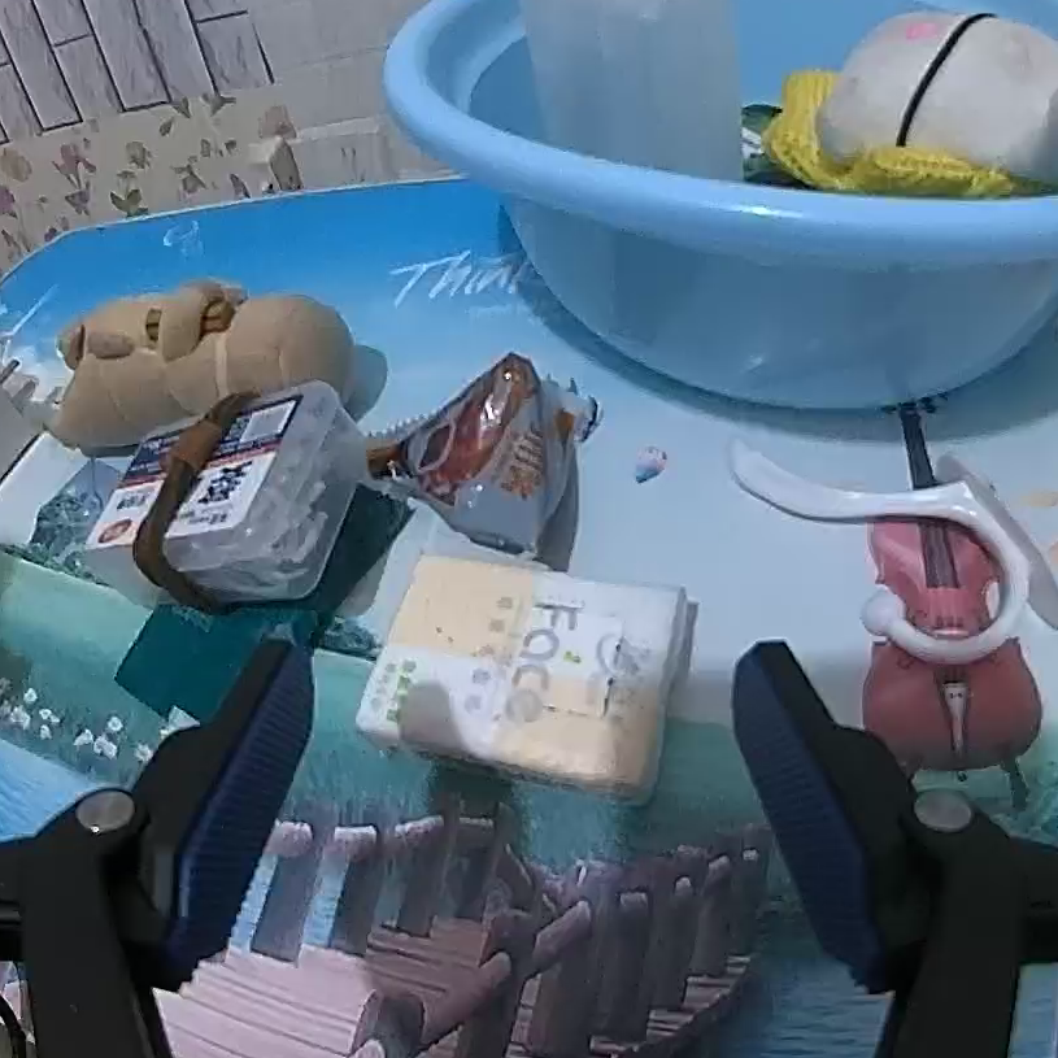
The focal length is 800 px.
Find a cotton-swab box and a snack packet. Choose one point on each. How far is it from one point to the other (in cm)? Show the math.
Cotton-swab box: pixel (242, 496), depth ~ 17.3 cm
Snack packet: pixel (495, 464), depth ~ 19.4 cm
Gap in the image plane ~ 5.7 cm
Depth gap = 19.4 - 17.3 = 2.1 cm
Straight-line distance = sqrt(gap in the image plane**2 + depth gap**2) = sqrt(5.7**2 + 2.1**2) = 6.1 cm
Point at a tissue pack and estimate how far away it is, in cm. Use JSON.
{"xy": [534, 671], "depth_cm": 15.8}
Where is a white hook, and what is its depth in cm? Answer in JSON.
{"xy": [970, 506], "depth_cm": 17.4}
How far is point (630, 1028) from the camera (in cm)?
12.4
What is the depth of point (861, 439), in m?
0.21
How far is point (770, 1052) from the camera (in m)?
0.12
